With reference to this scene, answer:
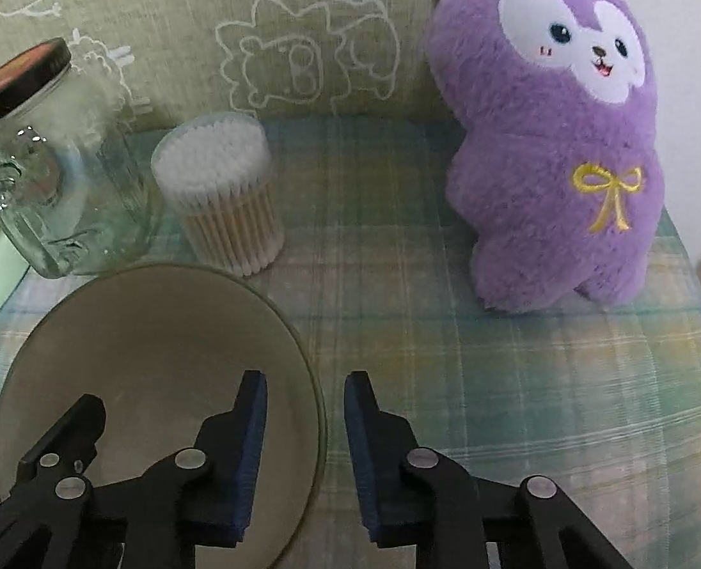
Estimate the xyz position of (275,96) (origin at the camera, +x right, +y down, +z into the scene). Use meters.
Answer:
(-0.052, -0.138, 0.263)

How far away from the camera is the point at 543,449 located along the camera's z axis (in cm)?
15.9

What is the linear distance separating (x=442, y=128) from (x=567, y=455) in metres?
0.24

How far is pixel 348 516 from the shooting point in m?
0.15

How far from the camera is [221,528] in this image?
0.197 feet

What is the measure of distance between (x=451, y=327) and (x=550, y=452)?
8.2cm

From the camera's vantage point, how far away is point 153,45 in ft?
0.71

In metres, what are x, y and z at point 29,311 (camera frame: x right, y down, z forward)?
(-0.217, 0.019, 0.203)

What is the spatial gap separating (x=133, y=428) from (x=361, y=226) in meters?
0.16

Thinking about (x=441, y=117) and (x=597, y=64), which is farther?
(x=441, y=117)

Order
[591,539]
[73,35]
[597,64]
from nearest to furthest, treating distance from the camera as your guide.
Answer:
[591,539] < [597,64] < [73,35]

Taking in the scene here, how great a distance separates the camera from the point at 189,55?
227 millimetres

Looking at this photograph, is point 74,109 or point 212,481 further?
point 74,109

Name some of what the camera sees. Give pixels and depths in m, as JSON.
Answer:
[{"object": "purple plush toy", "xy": [556, 121], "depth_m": 0.143}, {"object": "worktop", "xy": [499, 409], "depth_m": 0.171}]

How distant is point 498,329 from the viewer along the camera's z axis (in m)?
0.19

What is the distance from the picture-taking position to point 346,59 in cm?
23.9

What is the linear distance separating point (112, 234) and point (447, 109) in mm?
246

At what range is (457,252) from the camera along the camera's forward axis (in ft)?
0.72
